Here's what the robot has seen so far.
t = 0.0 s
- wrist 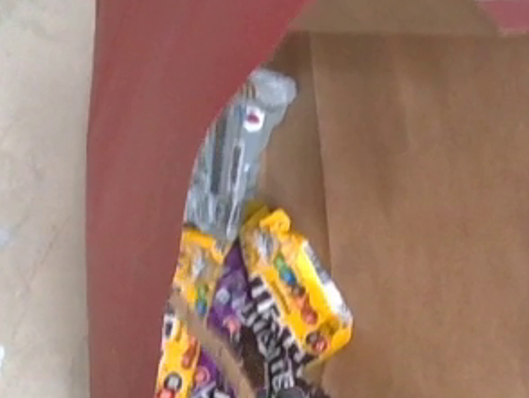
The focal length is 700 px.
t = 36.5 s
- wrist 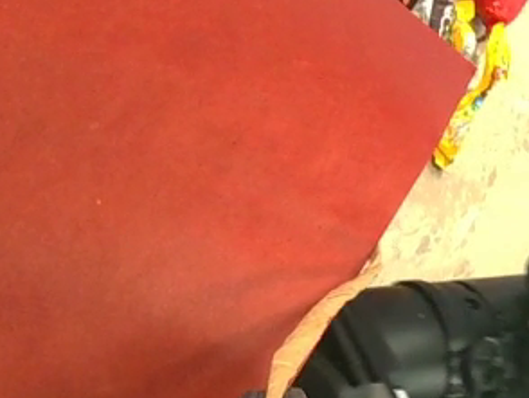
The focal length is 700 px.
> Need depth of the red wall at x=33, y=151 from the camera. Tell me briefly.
182mm.
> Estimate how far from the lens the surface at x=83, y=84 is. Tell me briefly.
Somewhere near 194mm.
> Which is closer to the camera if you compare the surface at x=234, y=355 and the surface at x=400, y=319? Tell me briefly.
the surface at x=234, y=355
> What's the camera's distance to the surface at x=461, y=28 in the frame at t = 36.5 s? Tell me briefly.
563mm, roughly.
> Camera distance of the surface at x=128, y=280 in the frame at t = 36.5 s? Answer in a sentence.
Its depth is about 170mm.
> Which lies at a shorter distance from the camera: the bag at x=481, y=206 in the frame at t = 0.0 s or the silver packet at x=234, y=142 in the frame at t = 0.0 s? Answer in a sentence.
The nearer one is the bag.
